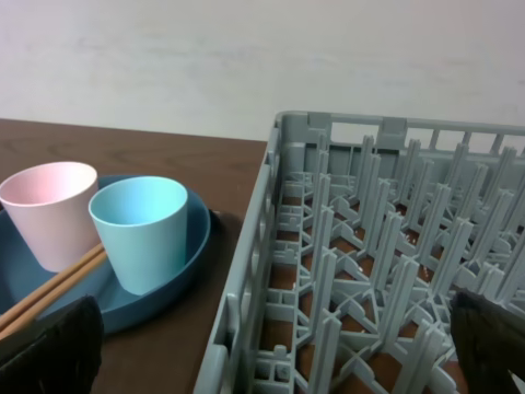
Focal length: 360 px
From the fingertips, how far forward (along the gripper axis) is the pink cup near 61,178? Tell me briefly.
Around 23.2 cm forward.
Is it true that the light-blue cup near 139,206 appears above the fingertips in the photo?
Yes.
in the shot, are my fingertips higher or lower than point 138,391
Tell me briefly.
The fingertips are higher in the shot.
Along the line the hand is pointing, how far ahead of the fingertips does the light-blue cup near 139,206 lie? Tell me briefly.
20.9 cm.
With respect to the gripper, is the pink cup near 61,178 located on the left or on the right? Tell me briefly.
Looks like left.
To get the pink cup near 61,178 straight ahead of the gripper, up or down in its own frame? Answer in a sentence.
In the gripper's frame, pointing straight at the pink cup near 61,178 requires the gripper to move down.
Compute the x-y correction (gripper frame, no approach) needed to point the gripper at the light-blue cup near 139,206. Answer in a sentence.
The gripper should go 11.6 cm left and 6.8 cm down.
